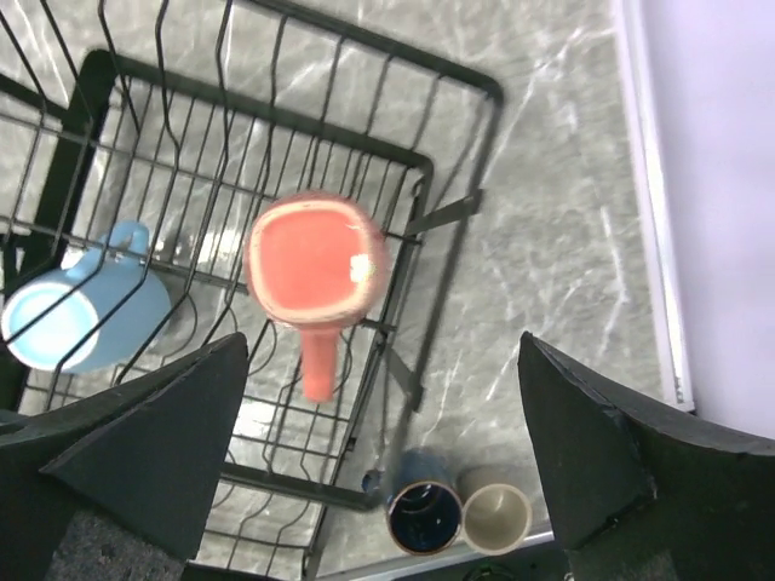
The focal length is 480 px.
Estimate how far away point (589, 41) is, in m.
0.475
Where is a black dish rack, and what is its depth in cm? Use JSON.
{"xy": [76, 156], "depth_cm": 38.1}
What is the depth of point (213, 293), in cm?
43.8
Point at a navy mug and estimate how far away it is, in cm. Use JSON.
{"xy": [424, 505], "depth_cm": 42.4}
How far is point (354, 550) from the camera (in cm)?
46.5
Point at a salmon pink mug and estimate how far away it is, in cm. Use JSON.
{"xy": [316, 253], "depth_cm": 16.7}
